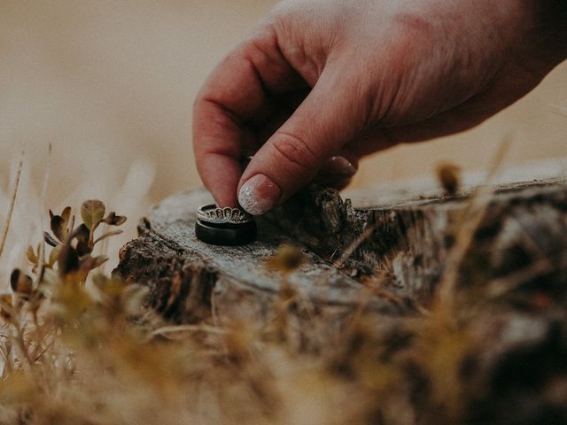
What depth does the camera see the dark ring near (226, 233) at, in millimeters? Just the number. 292
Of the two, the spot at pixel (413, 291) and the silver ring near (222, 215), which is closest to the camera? spot at pixel (413, 291)
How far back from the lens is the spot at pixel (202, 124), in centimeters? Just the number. 36.4
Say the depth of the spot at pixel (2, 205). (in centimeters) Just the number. 38.8
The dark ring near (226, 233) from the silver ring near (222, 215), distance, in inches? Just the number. 0.4
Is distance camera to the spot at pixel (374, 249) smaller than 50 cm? yes
